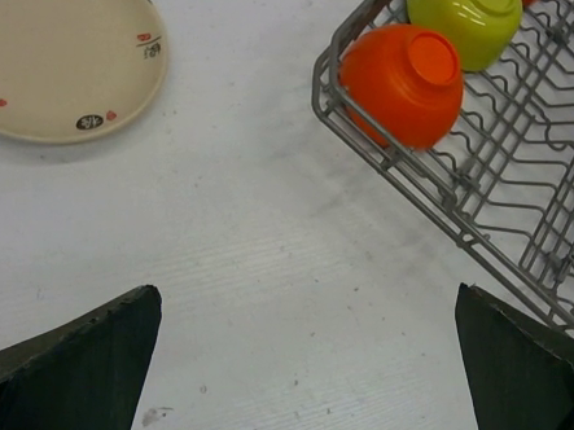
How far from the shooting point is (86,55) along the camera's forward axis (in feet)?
1.234

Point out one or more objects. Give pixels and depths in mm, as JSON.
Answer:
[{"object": "rack", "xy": [478, 198], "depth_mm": 445}]

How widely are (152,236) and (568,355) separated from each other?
1.002ft

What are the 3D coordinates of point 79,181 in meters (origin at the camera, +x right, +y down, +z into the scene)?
(-0.139, -0.022, 0.354)

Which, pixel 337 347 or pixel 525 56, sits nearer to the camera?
pixel 337 347

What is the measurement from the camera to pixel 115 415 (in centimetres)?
12.1

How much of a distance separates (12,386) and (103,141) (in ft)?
1.007

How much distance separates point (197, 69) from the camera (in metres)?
0.402

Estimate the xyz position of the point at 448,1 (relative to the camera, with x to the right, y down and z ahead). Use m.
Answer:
(0.140, -0.184, 0.431)

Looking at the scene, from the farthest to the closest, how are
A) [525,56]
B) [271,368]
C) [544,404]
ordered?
[525,56] > [271,368] > [544,404]

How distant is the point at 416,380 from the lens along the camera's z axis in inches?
15.13

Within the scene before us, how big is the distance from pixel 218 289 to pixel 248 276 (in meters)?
0.023

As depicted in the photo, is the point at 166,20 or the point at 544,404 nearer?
the point at 544,404

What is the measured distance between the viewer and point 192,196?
0.373 meters

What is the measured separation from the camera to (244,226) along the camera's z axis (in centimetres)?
37.8

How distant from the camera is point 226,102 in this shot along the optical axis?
0.401 metres

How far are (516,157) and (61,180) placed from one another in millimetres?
392

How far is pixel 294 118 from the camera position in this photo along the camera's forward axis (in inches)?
16.36
